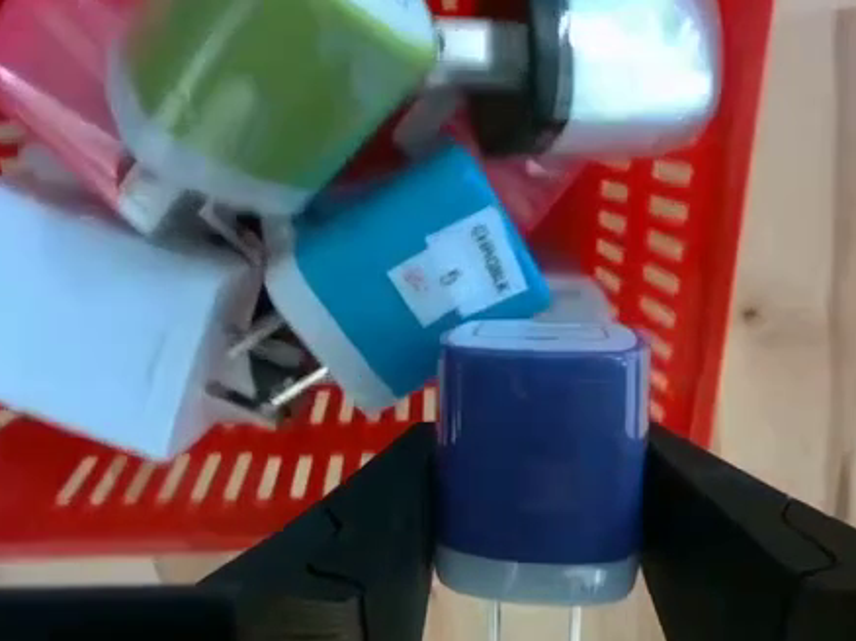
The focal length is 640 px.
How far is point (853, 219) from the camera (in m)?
0.175
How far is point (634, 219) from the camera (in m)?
0.141
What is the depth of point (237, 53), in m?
0.083
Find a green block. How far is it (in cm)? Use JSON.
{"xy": [272, 83], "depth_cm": 8.5}
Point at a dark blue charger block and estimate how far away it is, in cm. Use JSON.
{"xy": [538, 460], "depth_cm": 8.3}
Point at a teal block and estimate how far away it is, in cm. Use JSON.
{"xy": [399, 268], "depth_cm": 10.8}
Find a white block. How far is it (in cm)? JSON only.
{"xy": [86, 319], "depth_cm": 11.9}
